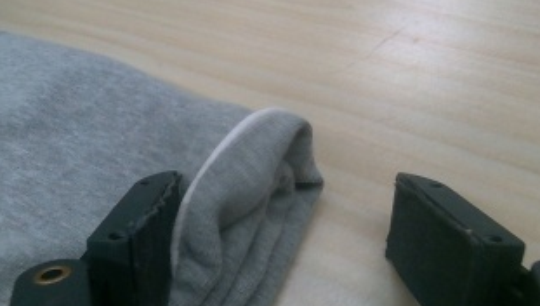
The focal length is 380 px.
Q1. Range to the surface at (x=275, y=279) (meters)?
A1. 0.092

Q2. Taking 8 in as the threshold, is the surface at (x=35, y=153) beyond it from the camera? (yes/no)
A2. No

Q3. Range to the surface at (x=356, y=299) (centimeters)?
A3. 10.2

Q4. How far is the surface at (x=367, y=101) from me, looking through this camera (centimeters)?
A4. 14.3

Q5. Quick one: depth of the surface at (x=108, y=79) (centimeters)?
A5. 15.7

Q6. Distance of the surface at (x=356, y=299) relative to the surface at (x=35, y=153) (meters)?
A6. 0.119

